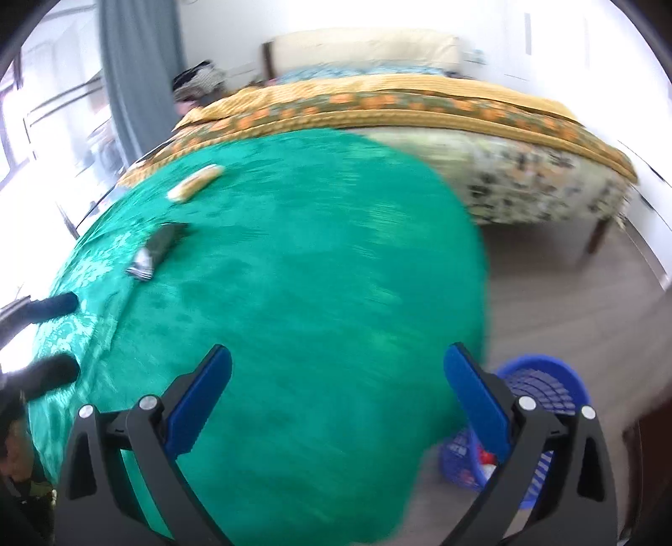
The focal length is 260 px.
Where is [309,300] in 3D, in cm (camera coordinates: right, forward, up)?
(-1.8, 17.9, -1.6)

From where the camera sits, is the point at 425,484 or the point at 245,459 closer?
the point at 245,459

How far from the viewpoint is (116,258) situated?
0.25 m

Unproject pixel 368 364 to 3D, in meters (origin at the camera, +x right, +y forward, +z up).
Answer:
(0.019, 0.143, -0.050)

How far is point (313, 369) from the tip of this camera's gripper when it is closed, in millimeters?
27

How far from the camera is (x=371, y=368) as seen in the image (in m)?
0.14

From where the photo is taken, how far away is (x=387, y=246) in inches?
8.25

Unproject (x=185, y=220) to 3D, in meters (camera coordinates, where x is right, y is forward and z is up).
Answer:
(-0.190, 0.282, 0.073)

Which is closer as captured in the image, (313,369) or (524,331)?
(313,369)

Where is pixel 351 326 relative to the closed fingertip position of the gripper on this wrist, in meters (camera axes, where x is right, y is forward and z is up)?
(0.009, 0.033, 0.006)

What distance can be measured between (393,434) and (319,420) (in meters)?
0.04

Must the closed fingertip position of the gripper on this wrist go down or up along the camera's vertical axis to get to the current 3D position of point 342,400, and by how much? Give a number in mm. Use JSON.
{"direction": "down", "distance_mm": 30}

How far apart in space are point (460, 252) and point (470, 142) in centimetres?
47.0

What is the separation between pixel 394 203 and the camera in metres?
0.25

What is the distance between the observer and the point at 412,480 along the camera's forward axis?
0.364 ft

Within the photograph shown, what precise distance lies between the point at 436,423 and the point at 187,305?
19.9 centimetres

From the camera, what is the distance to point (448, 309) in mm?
163

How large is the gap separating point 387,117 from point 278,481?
24.48 inches

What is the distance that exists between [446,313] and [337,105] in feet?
1.72

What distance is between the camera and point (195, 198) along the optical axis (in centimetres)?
32.1

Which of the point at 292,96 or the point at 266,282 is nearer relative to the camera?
the point at 266,282

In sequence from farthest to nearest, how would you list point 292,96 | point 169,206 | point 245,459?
point 292,96, point 169,206, point 245,459

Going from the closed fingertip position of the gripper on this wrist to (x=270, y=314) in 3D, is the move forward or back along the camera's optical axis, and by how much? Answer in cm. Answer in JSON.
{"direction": "forward", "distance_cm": 4.5}

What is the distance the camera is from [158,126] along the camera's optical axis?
1245 millimetres

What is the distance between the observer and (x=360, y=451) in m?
0.11

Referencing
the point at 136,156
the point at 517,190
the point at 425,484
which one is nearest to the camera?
the point at 425,484

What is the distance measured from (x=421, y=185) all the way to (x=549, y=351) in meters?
0.67
